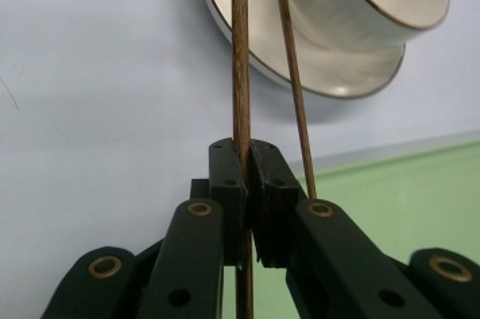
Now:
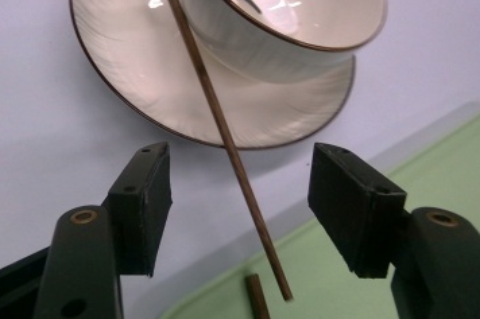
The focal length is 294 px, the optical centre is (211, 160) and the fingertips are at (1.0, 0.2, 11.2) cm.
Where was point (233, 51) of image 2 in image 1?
[319, 6]
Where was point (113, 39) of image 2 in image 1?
out of view
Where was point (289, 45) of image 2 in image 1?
[369, 8]
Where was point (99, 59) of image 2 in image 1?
out of view
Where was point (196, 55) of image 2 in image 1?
[284, 2]
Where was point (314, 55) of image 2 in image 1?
[384, 25]
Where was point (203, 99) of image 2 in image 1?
[281, 38]
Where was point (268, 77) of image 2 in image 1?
[337, 38]
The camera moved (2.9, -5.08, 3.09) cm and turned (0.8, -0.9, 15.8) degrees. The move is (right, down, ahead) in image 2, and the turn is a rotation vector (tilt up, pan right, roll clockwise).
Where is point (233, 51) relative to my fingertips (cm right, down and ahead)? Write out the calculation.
Same point in image 1: (319, 6)
Lens distortion: small
Without the rotation = (319, 6) rotated by (-0.8, 0.9, -15.8) degrees = (278, -14)
Disparity in y = -14 - 51 = -65 px
Pixels from centre = -14 - 160 = -174 px
Depth = (focal length * move down - pixels from centre * move ahead) / disparity = (294 * (-5.08) - (-174) * 3.09) / (-65) = (-1493.52 - (-537.66)) / (-65) = -955.86 / (-65) = 14.7 cm
Right of the camera = (x - centre x) * depth / focal length = (233 - 211) * 14.7 / 294 = 1.1 cm
Down from the camera = (y - centre y) * depth / focal length = (51 - 160) * 14.7 / 294 = -5.5 cm
Offset = (right, down, depth) - fingertips = (1.1, -5.5, 14.7) - (1.0, 0.2, 11.2) = (0.1, -5.7, 3.5) cm
Is that point where the fingertips would close? no
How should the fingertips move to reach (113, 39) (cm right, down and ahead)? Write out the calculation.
Same point in image 1: out of view, so can't triangulate
Depth ~ 17.7 cm
Right of the camera = (x - centre x) * depth / focal length = (113 - 211) * 17.7 / 294 = -5.9 cm
Down from the camera = (y - centre y) * depth / focal length = (39 - 160) * 17.7 / 294 = -7.3 cm
Offset = (right, down, depth) - fingertips = (-5.9, -7.3, 17.7) - (1.0, 0.2, 11.2) = (-6.9, -7.5, 6.5) cm
Is that point where the fingertips would close? no
